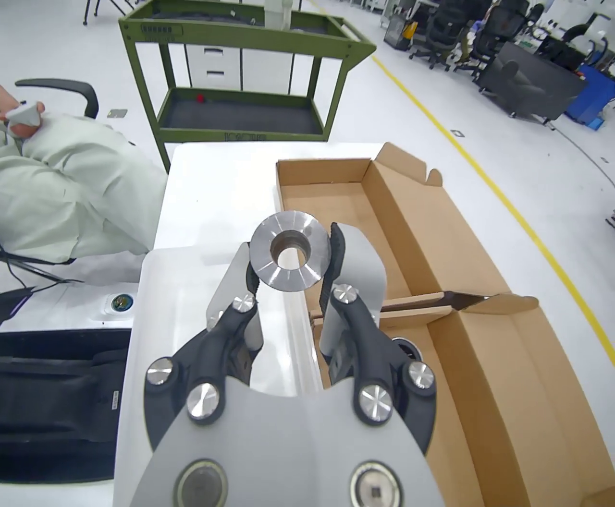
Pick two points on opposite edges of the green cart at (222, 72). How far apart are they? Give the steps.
Physical size ≈ 72.8 cm
Edges: (138, 89), (372, 44)
Apparent size = √((372 − 138)² + (89 − 44)²) = 238 px
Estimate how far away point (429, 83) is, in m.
2.801
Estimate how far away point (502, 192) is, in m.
1.678
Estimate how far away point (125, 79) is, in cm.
182.8
